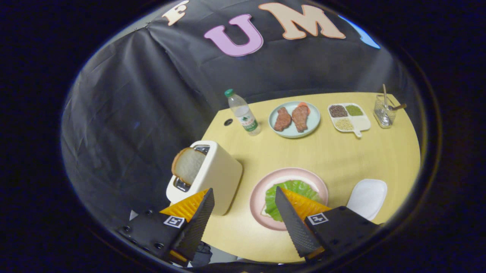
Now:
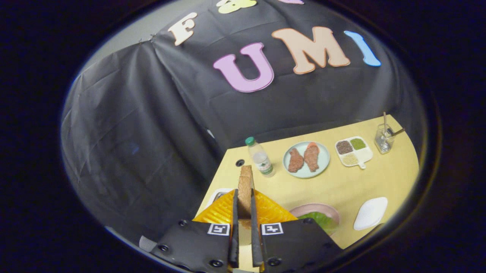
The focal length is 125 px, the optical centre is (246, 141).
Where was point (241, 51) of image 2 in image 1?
[230, 22]
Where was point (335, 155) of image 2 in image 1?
[327, 117]
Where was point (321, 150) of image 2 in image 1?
[311, 111]
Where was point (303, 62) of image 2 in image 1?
[293, 30]
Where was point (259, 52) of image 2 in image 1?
[248, 21]
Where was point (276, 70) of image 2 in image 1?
[265, 36]
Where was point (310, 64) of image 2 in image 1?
[300, 31]
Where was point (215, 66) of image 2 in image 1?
[205, 36]
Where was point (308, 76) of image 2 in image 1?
[299, 42]
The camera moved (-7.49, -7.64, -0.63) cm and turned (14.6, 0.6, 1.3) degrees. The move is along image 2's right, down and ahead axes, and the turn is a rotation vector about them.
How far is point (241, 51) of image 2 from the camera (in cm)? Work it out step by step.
Same point in image 1: (230, 22)
Lens distortion: too large to triangulate
Depth by eye ≈ 50.3 cm
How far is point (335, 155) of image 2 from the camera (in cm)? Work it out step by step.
Same point in image 1: (327, 117)
Lens distortion: too large to triangulate
Depth by eye ≈ 44.8 cm
